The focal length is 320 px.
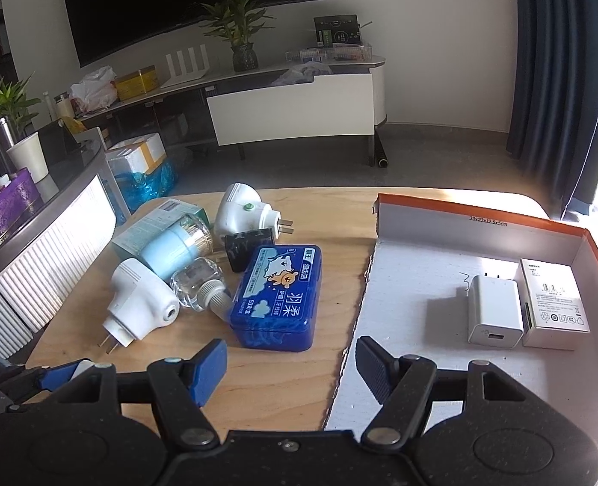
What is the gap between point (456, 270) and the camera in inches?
10.17

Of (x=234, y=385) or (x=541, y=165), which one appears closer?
(x=234, y=385)

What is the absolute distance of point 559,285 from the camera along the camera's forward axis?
0.193m

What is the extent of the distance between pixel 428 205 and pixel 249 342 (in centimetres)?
19.3

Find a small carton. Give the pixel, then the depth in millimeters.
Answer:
(556, 301), 183 millimeters

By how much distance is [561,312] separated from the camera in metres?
0.174

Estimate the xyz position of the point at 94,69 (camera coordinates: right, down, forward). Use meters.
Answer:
(-1.122, -1.003, 1.323)

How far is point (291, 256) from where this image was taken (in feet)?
0.841

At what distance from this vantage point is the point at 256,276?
244mm

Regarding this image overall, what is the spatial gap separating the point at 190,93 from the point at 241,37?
369mm

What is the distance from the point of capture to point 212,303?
9.43 inches

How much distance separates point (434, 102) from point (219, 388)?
5.019 feet

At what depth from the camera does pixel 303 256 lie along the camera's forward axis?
25.4 cm

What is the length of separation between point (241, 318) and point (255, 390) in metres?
0.051

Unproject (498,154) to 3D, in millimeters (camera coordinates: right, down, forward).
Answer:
(946, -438, 1262)

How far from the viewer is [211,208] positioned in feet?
1.314

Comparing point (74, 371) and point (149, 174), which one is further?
point (149, 174)

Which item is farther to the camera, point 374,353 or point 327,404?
point 327,404
